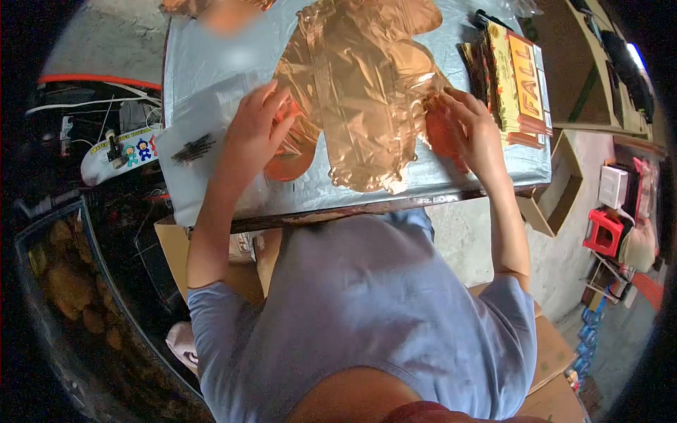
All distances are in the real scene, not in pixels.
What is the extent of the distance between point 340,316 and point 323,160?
25.2cm

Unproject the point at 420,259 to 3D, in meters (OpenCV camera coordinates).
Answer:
(0.093, 0.062, 0.247)

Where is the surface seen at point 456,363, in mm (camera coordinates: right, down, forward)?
(108, 149, 147)

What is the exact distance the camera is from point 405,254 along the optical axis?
10.18 inches

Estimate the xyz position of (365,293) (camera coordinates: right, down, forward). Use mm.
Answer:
(23, 91, 221)

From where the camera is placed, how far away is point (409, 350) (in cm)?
16.3

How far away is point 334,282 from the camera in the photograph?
0.239 metres

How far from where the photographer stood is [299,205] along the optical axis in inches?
15.05

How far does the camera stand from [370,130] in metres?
0.345

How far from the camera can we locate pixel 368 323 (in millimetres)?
195

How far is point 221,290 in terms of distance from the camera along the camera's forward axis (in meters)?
0.267

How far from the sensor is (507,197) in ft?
0.837

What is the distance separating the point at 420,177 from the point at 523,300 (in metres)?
0.272

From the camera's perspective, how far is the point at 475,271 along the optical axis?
4.007 feet

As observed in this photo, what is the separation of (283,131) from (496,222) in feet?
1.149

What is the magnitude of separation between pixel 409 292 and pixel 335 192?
21.8 cm

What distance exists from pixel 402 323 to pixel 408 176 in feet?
0.811
